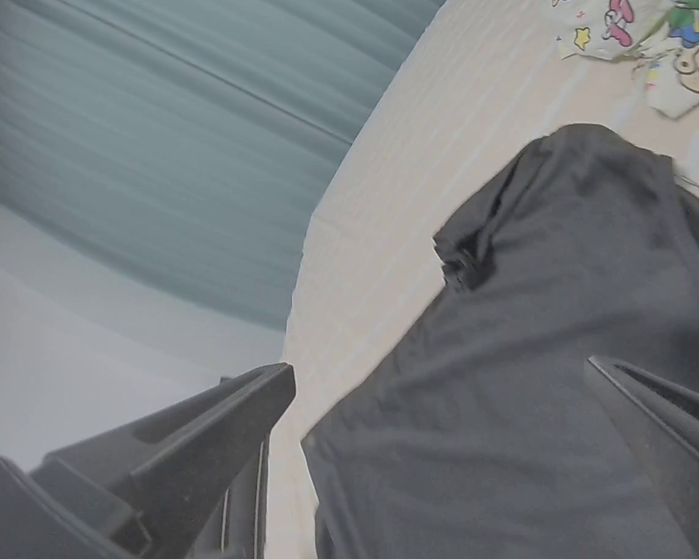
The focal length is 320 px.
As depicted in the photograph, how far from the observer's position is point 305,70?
1.290m

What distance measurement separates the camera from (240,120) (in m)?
1.479

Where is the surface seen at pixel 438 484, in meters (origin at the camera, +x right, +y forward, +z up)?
(0.061, 0.233, -0.167)

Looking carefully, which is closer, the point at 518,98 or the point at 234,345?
the point at 518,98

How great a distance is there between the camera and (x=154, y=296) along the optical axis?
7.527 ft

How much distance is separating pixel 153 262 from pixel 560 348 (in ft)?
8.150

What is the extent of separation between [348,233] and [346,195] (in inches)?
9.44

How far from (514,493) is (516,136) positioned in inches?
12.46

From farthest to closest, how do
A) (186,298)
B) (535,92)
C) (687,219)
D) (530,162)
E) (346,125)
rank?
(186,298)
(346,125)
(535,92)
(530,162)
(687,219)

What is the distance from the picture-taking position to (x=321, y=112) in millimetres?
1431

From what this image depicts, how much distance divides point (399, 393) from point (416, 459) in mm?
66

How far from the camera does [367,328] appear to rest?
1.554 feet

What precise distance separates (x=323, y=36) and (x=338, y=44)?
0.265 feet

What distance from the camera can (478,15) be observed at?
472 millimetres

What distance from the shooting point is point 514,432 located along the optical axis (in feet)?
0.610

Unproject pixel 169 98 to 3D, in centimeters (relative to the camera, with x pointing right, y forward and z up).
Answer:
(-97.1, 139.9, 84.9)

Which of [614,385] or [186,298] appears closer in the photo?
[614,385]

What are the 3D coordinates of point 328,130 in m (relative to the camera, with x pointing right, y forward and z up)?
(-0.127, 1.496, 0.733)

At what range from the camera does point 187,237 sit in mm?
2003

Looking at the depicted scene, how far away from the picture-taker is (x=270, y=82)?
1.336 meters

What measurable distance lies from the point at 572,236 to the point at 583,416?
120mm

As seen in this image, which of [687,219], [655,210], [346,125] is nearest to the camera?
[687,219]

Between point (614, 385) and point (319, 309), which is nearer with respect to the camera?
point (614, 385)
